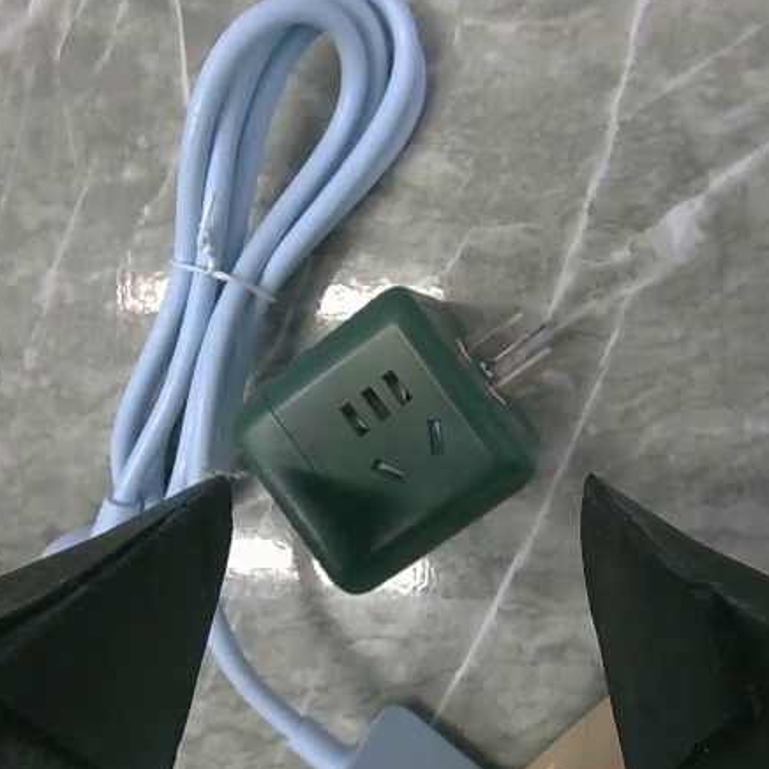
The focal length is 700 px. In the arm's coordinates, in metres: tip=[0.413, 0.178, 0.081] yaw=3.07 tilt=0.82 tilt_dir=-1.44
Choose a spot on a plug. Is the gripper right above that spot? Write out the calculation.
Plug: at (378, 448)
Going straight down, the gripper lands at: (414, 485)
Gap right in the image ≈ -0.009 m
Gap up in the image ≈ 0.008 m
Image right, in the arm's axes = (cos(yaw), sin(yaw)) = (cos(3.07), sin(3.07)) = (-0.997, 0.072)
Image up, in the arm's axes = (-sin(yaw), cos(yaw)) = (-0.072, -0.997)
Move = gap right × image right + gap up × image up = -0.009 × (-0.997, 0.072) + 0.008 × (-0.072, -0.997) = (0.008, -0.009) m
Goal = tip + move = (0.413, 0.178) + (0.008, -0.009) = (0.421, 0.169) m
Length of the move = √(0.008² + (-0.009)²) = 0.012 m
Lined up (within 0.02 m)? 0.012 < 0.02, so yes
